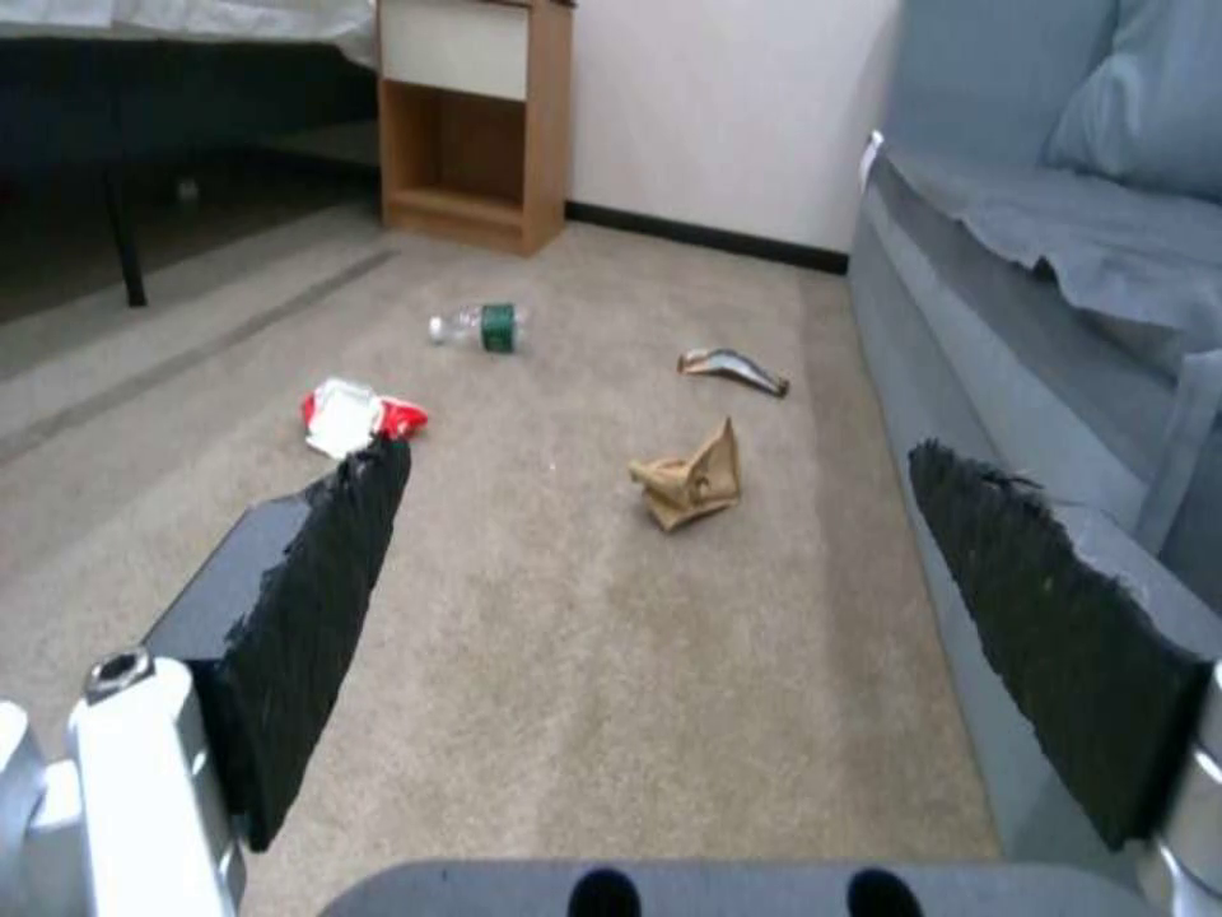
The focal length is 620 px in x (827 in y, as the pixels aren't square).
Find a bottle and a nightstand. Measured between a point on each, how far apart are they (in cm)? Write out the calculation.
Bottle: pixel (498, 322), depth ~ 109.0 cm
Nightstand: pixel (472, 71), depth ~ 145.2 cm
Difference in the image plane ~ 52.0 cm
Depth difference = 145.2 - 109.0 = 36.2 cm
Distance = sqrt(difference in the image plane**2 + depth difference**2) = sqrt(52.0**2 + 36.2**2) = 63.4 cm
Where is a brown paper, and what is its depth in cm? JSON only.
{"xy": [685, 488], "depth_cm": 74.0}
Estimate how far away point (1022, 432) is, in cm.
52.3
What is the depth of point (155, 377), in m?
0.918
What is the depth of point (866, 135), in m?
1.662
